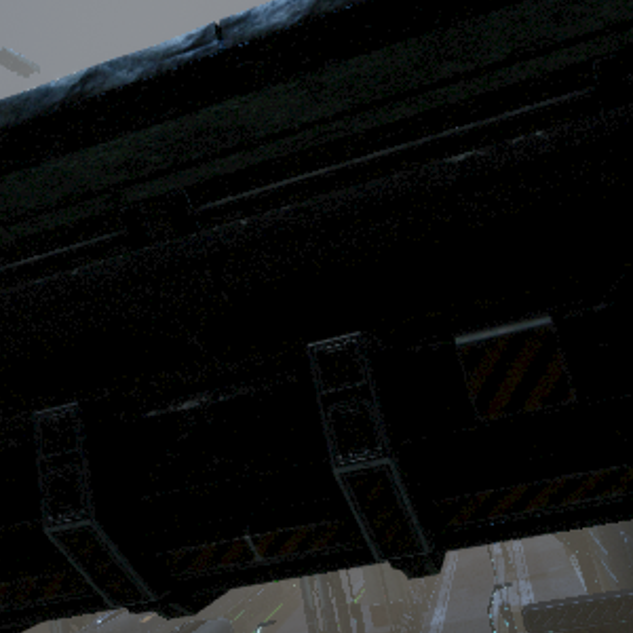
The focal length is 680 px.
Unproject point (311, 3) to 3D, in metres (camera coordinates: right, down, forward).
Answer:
(-0.02, -0.97, 1.99)

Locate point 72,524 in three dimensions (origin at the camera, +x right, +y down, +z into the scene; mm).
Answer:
(-1068, 885, 3029)

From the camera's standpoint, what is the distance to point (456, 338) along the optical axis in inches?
112

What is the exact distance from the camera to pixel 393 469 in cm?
277

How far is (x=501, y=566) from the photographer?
164 feet

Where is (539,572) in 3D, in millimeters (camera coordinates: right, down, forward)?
(14185, 16093, 46003)

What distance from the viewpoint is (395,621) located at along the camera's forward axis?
122 ft

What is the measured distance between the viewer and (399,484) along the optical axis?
9.26 feet

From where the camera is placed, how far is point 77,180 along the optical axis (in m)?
2.94

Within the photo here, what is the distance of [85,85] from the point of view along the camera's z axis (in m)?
2.15

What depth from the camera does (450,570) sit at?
52.0 metres

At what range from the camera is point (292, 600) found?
193ft
